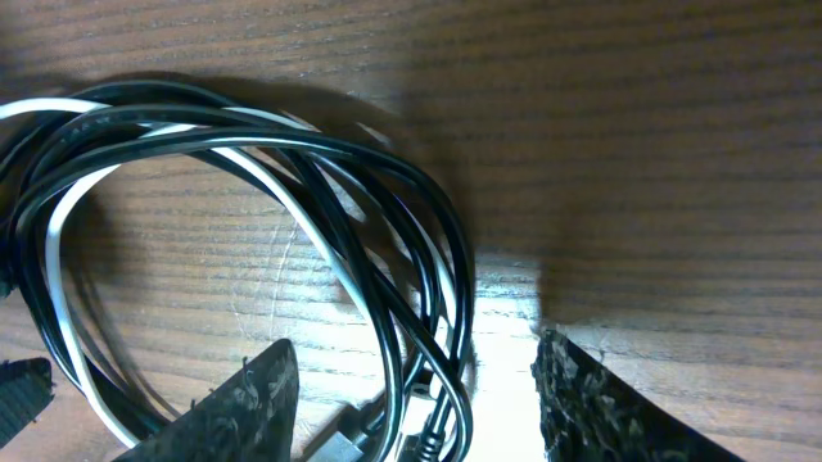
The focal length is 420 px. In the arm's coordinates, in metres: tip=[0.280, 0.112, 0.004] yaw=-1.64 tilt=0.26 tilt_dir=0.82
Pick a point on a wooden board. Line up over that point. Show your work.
Wooden board: pixel (606, 121)
Spot straight below the gripper: (413, 362)
Offset right in the picture ≈ 0.039 m
Offset up in the picture ≈ 0.058 m
Picture right, in the arm's axes = (cos(yaw), sin(yaw)) = (cos(-1.64), sin(-1.64)) = (-0.069, -0.998)
Picture up, in the arm's axes = (-sin(yaw), cos(yaw)) = (0.998, -0.069)
Move = offset right × picture right + offset up × picture up = 0.039 × (-0.069, -0.998) + 0.058 × (0.998, -0.069) = (0.055, -0.043) m
New position = tip + move = (0.280, 0.112) + (0.055, -0.043) = (0.335, 0.069) m
Length of the move = √(0.055² + (-0.043)²) = 0.070 m
Lined up before the move (within 0.02 m)? 0.070 ≥ 0.02, so no
